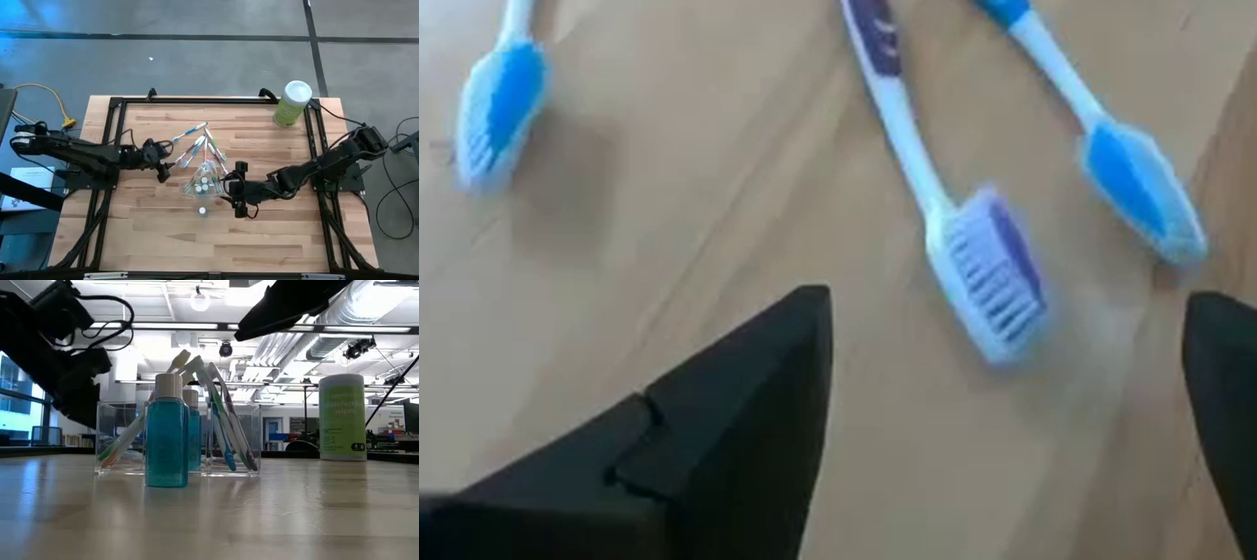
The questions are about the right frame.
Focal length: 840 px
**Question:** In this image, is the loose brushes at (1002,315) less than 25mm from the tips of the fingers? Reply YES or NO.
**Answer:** NO

